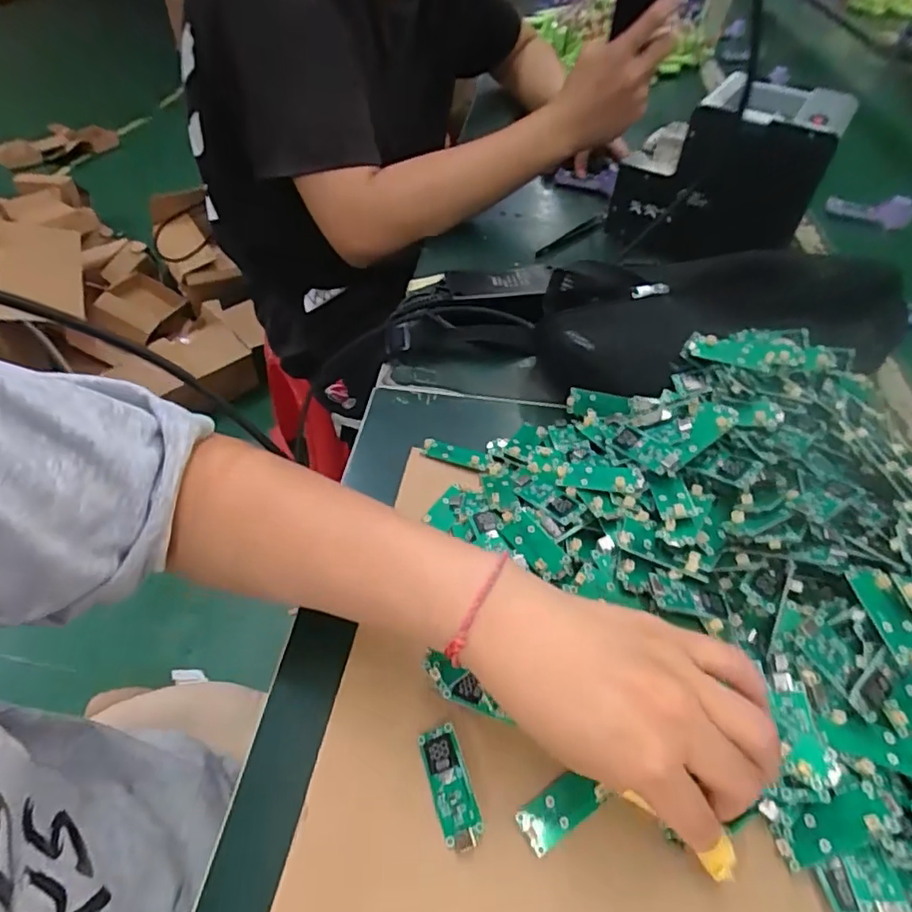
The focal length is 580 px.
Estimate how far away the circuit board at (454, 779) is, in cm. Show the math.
Edges: (432, 728), (470, 848)
Physical size: about 5.8 cm
Size in the image = sqrt((470 - 432)^2 + (848 - 728)^2) = 126 px
Distance from the camera = focal length * physical size / size in the image = 580 * 5.8 / 126 = 26.7 cm
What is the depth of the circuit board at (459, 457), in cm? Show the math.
Edges: (422, 447), (489, 464)
Physical size: about 4.9 cm
Size in the image = sqrt((489 - 422)^2 + (464 - 447)^2) = 69 px
Distance from the camera = focal length * physical size / size in the image = 580 * 4.9 / 69 = 41.2 cm
